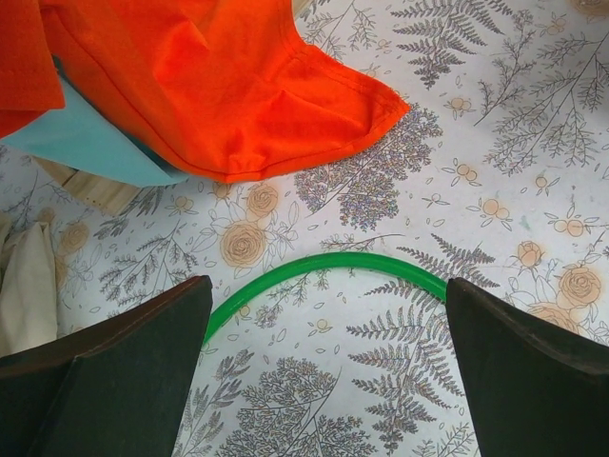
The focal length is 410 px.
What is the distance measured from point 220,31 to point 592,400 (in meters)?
0.352

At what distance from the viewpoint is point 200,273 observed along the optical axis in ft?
1.120

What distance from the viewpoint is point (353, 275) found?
0.311 metres

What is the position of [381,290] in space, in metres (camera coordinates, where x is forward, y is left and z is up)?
(0.303, -0.058, -0.047)

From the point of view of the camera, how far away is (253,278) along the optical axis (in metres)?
0.329

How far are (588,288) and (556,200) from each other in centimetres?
6.8

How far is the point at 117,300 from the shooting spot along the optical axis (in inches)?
13.84

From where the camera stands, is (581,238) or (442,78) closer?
(581,238)

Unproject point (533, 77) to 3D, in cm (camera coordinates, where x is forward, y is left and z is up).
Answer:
(32.3, -18.9, 12.5)

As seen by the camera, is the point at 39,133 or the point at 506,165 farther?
the point at 506,165

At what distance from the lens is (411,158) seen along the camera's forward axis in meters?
0.327

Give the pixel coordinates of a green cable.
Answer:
(329,262)

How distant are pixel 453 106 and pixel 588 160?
0.365ft

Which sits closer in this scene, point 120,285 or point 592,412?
point 592,412

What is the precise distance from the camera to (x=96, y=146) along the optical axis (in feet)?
0.761

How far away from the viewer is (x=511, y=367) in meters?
0.092

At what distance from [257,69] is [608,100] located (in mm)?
289

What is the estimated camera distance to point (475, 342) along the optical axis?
0.116 m
